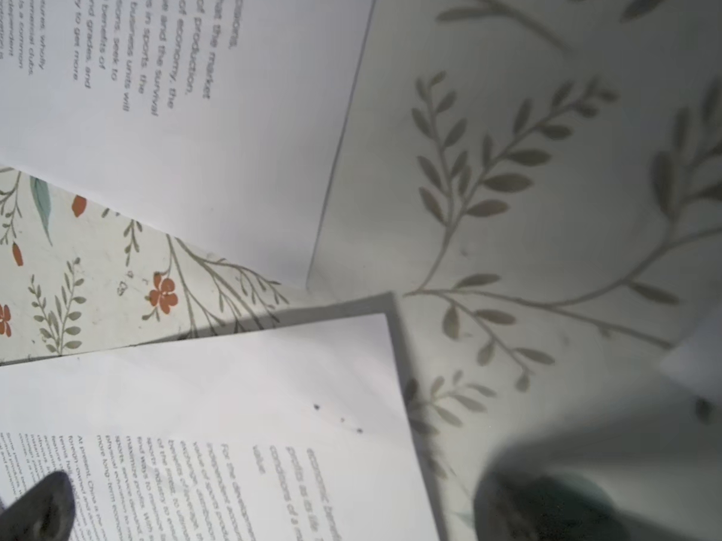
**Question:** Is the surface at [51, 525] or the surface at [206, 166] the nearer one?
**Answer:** The surface at [51, 525].

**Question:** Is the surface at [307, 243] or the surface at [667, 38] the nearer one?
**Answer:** The surface at [667, 38].

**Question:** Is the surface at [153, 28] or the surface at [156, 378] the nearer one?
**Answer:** The surface at [153, 28].

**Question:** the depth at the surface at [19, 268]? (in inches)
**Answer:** Approximately 5.8 inches.

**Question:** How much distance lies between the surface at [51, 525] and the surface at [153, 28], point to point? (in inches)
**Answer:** Approximately 4.8 inches.

